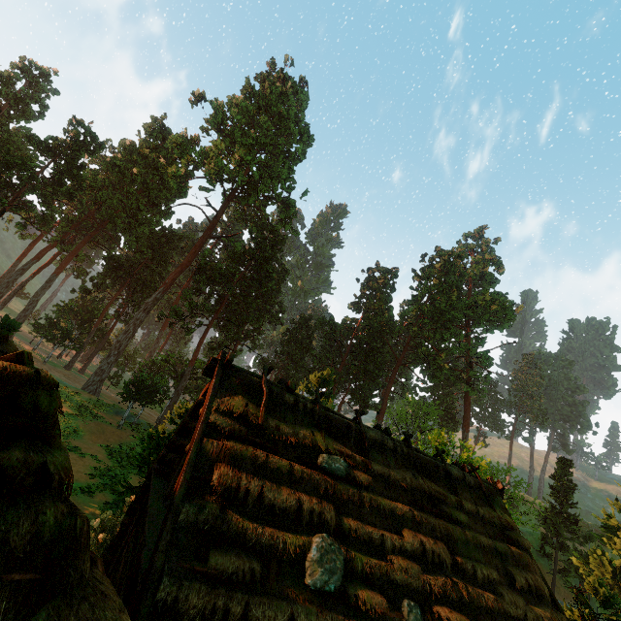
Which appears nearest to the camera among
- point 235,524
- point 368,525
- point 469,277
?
point 235,524

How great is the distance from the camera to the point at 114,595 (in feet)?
12.6

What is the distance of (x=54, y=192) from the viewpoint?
3434cm

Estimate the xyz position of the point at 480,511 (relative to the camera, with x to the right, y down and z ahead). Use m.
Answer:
(5.89, 6.97, 10.74)

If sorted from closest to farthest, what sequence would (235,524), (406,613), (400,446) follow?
(235,524) < (406,613) < (400,446)

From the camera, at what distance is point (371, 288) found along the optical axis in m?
53.7

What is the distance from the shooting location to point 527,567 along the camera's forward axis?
998cm

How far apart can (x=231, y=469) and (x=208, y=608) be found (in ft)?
7.43

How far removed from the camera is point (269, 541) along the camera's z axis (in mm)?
6012

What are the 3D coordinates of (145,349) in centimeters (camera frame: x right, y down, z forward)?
(-3736, 888, 7012)

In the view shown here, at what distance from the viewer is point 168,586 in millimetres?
4641

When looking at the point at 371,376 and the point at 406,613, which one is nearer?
the point at 406,613

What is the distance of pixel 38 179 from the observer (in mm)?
32344

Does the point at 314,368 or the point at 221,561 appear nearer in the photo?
the point at 221,561

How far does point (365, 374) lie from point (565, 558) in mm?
36737

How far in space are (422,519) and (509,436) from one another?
3050 inches

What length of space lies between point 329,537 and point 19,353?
660cm

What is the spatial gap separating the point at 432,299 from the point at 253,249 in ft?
98.3

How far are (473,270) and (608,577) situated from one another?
47.9 meters

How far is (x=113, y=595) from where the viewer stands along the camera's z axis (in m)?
3.79

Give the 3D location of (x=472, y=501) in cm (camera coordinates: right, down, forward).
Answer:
(579, 683, 1112)

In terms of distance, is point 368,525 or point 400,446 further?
point 400,446

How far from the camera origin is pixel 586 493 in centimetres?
7700
